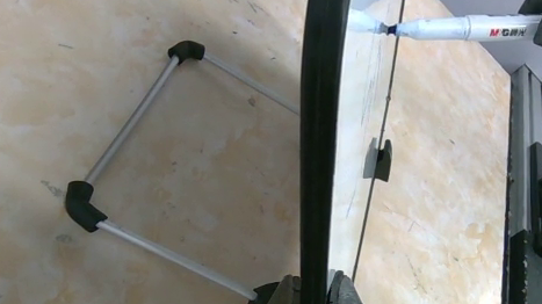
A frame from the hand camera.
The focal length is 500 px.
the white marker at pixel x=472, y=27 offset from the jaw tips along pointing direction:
10.5 cm
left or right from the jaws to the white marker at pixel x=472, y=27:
right
